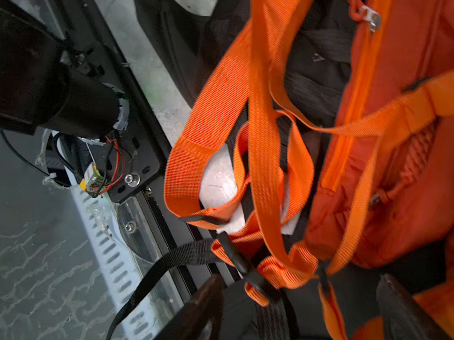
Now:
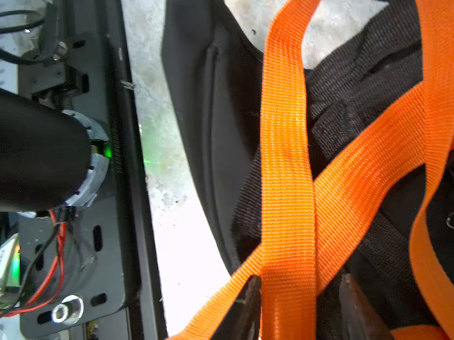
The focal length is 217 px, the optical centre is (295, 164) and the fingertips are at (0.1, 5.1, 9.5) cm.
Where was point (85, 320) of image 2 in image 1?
[142, 182]
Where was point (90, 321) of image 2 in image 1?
[145, 184]
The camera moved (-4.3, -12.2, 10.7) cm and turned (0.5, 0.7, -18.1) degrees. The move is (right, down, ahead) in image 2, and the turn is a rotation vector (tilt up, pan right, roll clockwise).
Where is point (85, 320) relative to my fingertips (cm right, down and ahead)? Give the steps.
Match in image 1: (142, 182)
Lens distortion: small
Corrected for the turn = (142, 182) rotated by (-0.5, -0.7, 18.1) degrees = (140, 135)
Disparity in y = 135 − 320 = -185 px
Pixels from centre = 135 − 164 = -29 px
Depth = (focal length × move down − pixels from centre × move ahead) ÷ disparity = (217 × (-12.2) − (-29) × 10.7) ÷ (-185) = (-2647.4 − (-310.3)) ÷ (-185) = -2337.1 ÷ (-185) = 12.6 cm
Right of the camera ≈ -12.3 cm
Down from the camera ≈ 8.5 cm
From the fingertips = (right, down, depth) − fingertips = (-12.3, 8.5, 12.6) − (0.1, 5.1, 9.5) = (-12.4, 3.4, 3.1) cm
Between the fingers? no
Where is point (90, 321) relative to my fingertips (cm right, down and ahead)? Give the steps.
Match in image 1: (145, 184)
Lens distortion: small
Corrected for the turn = (145, 184) rotated by (-0.5, -0.7, 18.1) degrees = (142, 138)
Disparity in y = 138 − 321 = -183 px
Pixels from centre = 138 − 164 = -26 px
Depth = (focal length × move down − pixels from centre × move ahead) ÷ disparity = (217 × (-12.2) − (-26) × 10.7) ÷ (-183) = (-2647.4 − (-278.2)) ÷ (-183) = -2369.2 ÷ (-183) = 12.9 cm
Right of the camera ≈ -12.3 cm
Down from the camera ≈ 8.7 cm
From the fingertips = (right, down, depth) − fingertips = (-12.3, 8.7, 12.9) − (0.1, 5.1, 9.5) = (-12.4, 3.6, 3.4) cm
Between the fingers? no
